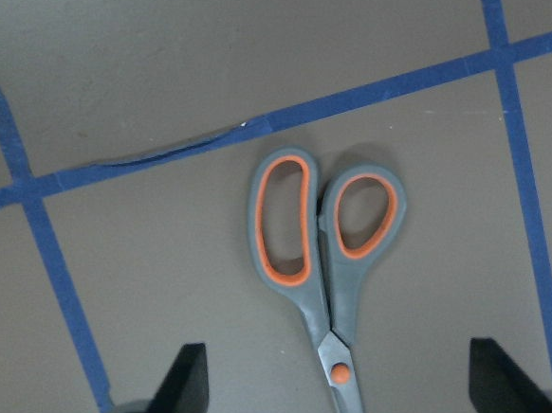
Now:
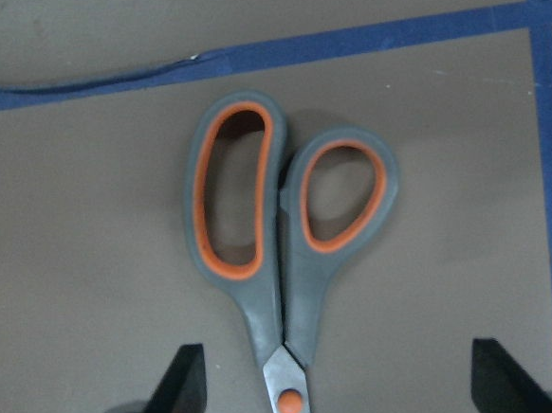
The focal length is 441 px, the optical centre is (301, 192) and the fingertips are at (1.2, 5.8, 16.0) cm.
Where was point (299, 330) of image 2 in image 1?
[342, 318]
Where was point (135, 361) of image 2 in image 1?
[219, 353]
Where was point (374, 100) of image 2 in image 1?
[381, 140]
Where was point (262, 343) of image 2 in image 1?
[315, 331]
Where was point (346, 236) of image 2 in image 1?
[371, 244]
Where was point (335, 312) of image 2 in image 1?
[368, 302]
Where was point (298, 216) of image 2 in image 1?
[334, 234]
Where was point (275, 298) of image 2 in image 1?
[322, 296]
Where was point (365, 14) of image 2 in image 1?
[368, 75]
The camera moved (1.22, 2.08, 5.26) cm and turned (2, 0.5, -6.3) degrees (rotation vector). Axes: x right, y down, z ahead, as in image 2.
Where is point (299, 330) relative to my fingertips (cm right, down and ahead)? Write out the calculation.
In image 1: (342, 318)
Lens distortion: small
With the camera's turn undone = (342, 318) rotated by (-2, -0.5, 6.3) degrees = (323, 338)
Disparity in x = 323 − 299 = 24 px
Pixels from centre = 323 − 301 = 22 px
Depth = (focal length × move right − pixels from centre × move ahead) ÷ disparity = (441 × 1.22 − 22 × 5.26) ÷ 24 = (538.02 − 115.72) ÷ 24 = 422.3 ÷ 24 = 17.6 cm
Right of the camera = (x − centre x) × depth ÷ focal length = (299 − 301) × 17.6 ÷ 441 = -0.1 cm
Down from the camera = (y − centre y) × depth ÷ focal length = (330 − 192) × 17.6 ÷ 441 = 5.5 cm
Offset = (right, down, depth) − fingertips = (-0.1, 5.5, 17.6) − (1.2, 5.8, 16.0) = (-1.3, -0.3, 1.6) cm
Between the fingers? no
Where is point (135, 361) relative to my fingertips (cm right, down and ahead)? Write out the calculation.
In image 1: (219, 353)
Lens distortion: small
With the camera's turn undone = (219, 353) rotated by (-2, -0.5, 6.3) degrees = (196, 361)
Disparity in x = 196 − 135 = 61 px
Pixels from centre = 196 − 301 = -105 px
Depth = (focal length × move right − pixels from centre × move ahead) ÷ disparity = (441 × 1.22 − (-105) × 5.26) ÷ 61 = (538.02 − (-552.3)) ÷ 61 = 1090.32 ÷ 61 = 17.9 cm
Right of the camera = (x − centre x) × depth ÷ focal length = (135 − 301) × 17.9 ÷ 441 = -6.7 cm
Down from the camera = (y − centre y) × depth ÷ focal length = (361 − 192) × 17.9 ÷ 441 = 6.9 cm
Offset = (right, down, depth) − fingertips = (-6.7, 6.9, 17.9) − (1.2, 5.8, 16.0) = (-7.9, 1.1, 1.9) cm
Between the fingers? no
